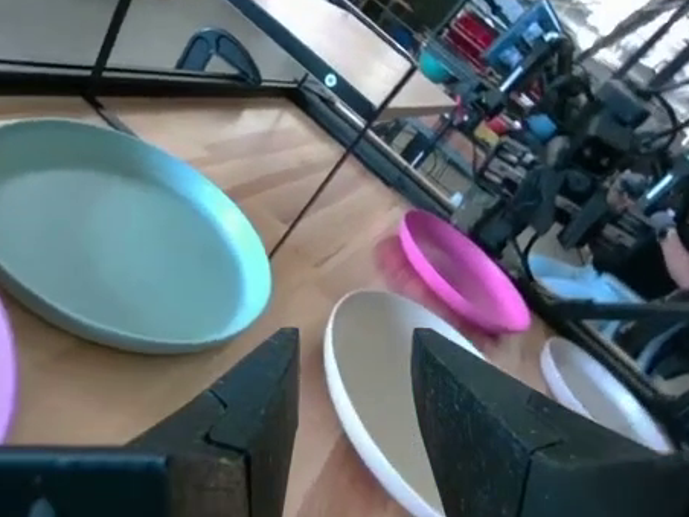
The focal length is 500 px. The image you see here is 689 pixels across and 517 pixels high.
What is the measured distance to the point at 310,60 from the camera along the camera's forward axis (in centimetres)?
31.4

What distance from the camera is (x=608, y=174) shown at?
532mm

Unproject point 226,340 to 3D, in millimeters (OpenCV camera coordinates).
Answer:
(-66, 46, 272)

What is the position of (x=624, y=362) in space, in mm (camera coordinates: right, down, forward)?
(433, 161, 785)

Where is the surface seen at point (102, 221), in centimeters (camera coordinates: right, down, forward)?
(-15.1, -2.3, 30.0)

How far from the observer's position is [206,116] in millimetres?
516

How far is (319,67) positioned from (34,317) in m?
0.22

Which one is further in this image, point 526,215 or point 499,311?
point 499,311

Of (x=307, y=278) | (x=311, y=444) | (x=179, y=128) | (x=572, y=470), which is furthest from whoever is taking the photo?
(x=179, y=128)

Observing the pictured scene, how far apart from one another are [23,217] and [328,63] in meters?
0.20

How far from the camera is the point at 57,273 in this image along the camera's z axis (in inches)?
9.77

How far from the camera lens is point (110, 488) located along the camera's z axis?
0.114 ft

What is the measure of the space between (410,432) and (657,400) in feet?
1.93

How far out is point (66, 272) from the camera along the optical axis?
0.829ft

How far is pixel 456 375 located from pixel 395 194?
0.67 m

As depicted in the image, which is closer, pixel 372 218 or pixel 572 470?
pixel 572 470

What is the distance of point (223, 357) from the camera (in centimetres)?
28.1

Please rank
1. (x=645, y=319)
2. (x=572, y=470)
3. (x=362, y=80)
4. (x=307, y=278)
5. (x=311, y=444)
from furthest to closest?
(x=645, y=319) > (x=307, y=278) > (x=362, y=80) > (x=311, y=444) > (x=572, y=470)

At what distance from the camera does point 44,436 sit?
189 mm

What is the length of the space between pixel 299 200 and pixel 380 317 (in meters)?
0.16

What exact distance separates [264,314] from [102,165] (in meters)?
0.15

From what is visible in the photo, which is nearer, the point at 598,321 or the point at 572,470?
the point at 572,470

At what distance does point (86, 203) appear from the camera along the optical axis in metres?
0.30
